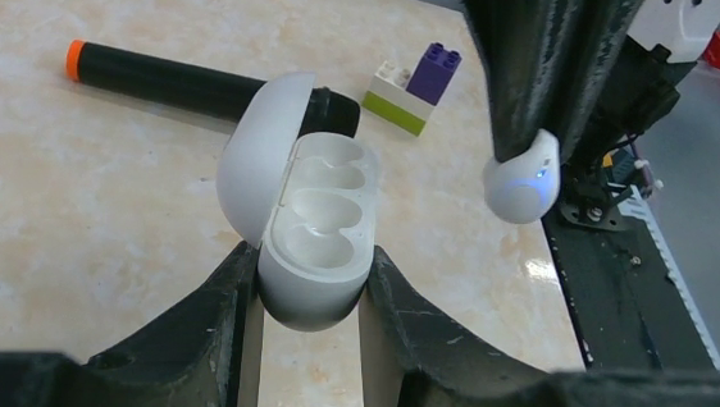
Input: The spot at pixel (666, 97) and the spot at pixel (671, 174): distance? (Unit: cm) A rough figure will do. Reply in plain English.
Output: Roughly 19 centimetres in a straight line.
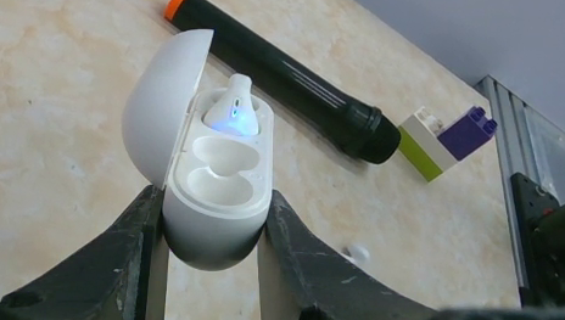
Input: The spot at pixel (12, 29) and the spot at pixel (358, 219): distance? (Unit: cm) A rough figure will do. Reply in plain English.
Output: Roughly 32 centimetres in a straight line.
